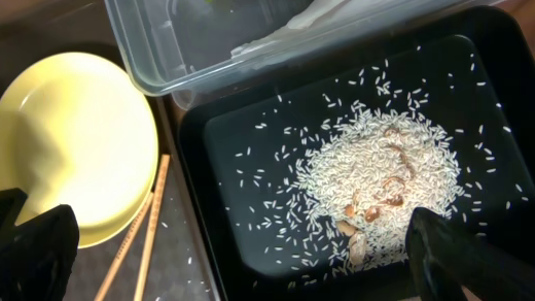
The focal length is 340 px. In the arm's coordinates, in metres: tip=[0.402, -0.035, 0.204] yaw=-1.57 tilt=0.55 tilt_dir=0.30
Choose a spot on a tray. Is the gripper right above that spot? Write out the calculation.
Tray: pixel (477, 38)
Going straight down, the gripper lands at: (280, 174)
Gap right in the image ≈ 0.164 m
Gap up in the image ≈ 0.115 m
Image right, in the arm's axes = (cos(yaw), sin(yaw)) = (cos(-1.57), sin(-1.57)) = (0.001, -1.000)
Image up, in the arm's axes = (-sin(yaw), cos(yaw)) = (1.000, 0.001)
Move = gap right × image right + gap up × image up = 0.164 × (0.001, -1.000) + 0.115 × (1.000, 0.001) = (0.115, -0.164) m
Target = tip + move = (0.402, -0.035) + (0.115, -0.164) = (0.517, -0.199) m
Distance to move = √(0.115² + (-0.164)²) = 0.200 m
Lined up (within 0.02 m)? 0.200 ≥ 0.02, so no
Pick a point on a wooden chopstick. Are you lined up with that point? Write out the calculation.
Wooden chopstick: pixel (143, 271)
Going straight down, the gripper lands at: (280, 174)
Gap right in the image ≈ -0.130 m
Gap up in the image ≈ -0.096 m
Image right, in the arm's axes = (cos(yaw), sin(yaw)) = (cos(-1.57), sin(-1.57)) = (0.001, -1.000)
Image up, in the arm's axes = (-sin(yaw), cos(yaw)) = (1.000, 0.001)
Move = gap right × image right + gap up × image up = -0.130 × (0.001, -1.000) + (-0.096) × (1.000, 0.001) = (-0.096, 0.130) m
Target = tip + move = (0.402, -0.035) + (-0.096, 0.130) = (0.306, 0.095) m
Distance to move = √((-0.096)² + 0.130²) = 0.162 m
Lined up (within 0.02 m)? 0.162 ≥ 0.02, so no
